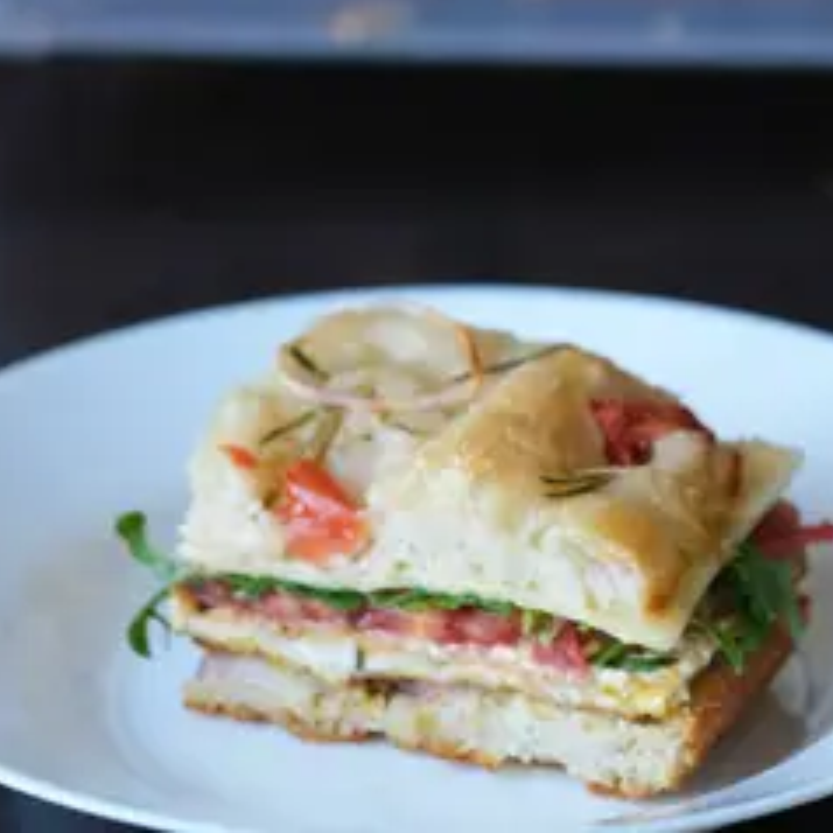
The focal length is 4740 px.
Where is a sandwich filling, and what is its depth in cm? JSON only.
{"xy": [481, 484], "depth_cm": 81.5}
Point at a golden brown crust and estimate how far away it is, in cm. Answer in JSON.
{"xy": [495, 488], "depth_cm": 81.4}
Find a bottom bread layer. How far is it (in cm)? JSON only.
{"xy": [488, 719], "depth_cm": 83.4}
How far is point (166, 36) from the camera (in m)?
1.14
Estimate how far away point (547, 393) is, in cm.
83.7
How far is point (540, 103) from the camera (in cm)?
114.6
